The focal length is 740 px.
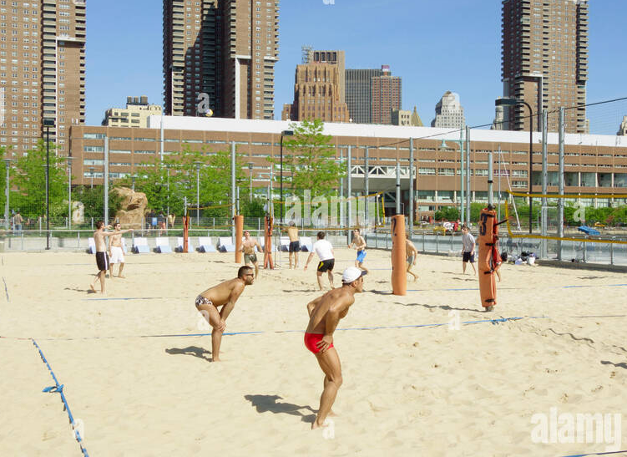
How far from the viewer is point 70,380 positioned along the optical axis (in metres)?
7.49

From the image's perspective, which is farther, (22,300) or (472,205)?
(472,205)

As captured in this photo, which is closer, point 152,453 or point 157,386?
point 152,453

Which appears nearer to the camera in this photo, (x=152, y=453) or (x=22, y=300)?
(x=152, y=453)

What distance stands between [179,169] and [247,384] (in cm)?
5112

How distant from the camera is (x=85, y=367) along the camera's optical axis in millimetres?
8132

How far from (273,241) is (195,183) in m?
22.6

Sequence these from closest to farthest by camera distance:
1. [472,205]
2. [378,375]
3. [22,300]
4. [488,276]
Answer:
[378,375] < [488,276] < [22,300] < [472,205]

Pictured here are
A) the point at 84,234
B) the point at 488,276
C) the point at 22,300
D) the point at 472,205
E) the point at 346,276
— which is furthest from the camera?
the point at 472,205

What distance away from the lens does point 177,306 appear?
532 inches

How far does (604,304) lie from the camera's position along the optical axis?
12.6m

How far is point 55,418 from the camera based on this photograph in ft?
20.2

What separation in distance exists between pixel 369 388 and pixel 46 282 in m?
13.0

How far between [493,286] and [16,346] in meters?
6.92

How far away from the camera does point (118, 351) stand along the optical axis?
29.6 ft

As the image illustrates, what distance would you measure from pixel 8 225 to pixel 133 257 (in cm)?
1604

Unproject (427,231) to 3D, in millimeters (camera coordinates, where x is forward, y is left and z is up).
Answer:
(55154, -8608, -201)

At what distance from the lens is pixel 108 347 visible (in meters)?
9.24

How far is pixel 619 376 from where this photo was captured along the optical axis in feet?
24.5

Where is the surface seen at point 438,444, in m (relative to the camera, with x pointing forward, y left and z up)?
(5.54, -0.95, -1.65)

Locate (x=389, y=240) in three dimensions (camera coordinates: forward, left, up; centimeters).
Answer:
(3624, -376, -59)

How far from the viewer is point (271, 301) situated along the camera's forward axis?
14.3 metres

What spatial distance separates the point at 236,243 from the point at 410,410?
66.4ft
